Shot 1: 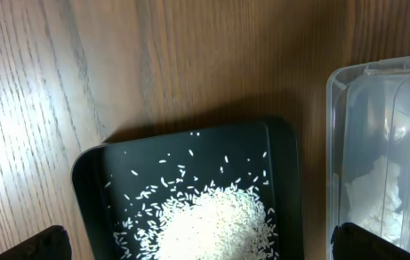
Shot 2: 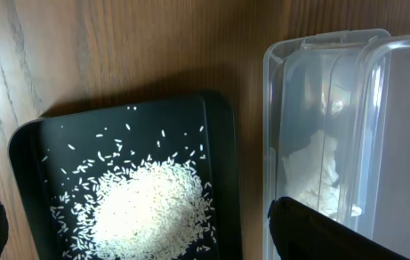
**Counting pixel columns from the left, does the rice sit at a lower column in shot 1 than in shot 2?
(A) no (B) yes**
A

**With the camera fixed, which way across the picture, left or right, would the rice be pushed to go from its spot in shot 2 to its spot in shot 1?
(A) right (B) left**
A

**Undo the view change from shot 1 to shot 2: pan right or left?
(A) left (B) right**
A

